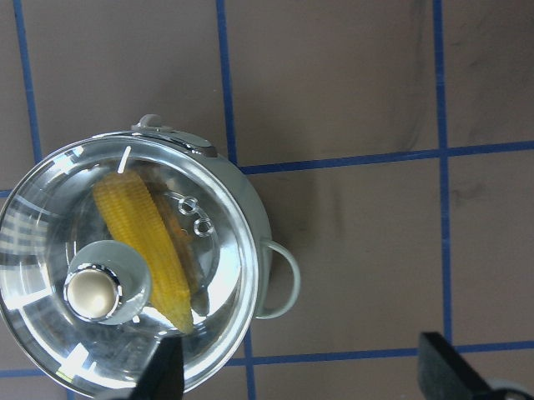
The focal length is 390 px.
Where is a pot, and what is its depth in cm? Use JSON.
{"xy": [89, 302], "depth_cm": 28.5}
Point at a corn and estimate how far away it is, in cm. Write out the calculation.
Location: (127, 207)
Edge pixels: (109, 173), (191, 331)
Size in the image = sqrt((191 - 109)^2 + (331 - 173)^2) = 178 px
Physical size ≈ 17.8 cm
Depth = focal length * physical size / size in the image = 390 * 17.8 / 178 = 39.0 cm
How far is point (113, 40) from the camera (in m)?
0.455
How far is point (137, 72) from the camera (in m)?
0.458
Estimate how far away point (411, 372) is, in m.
0.474
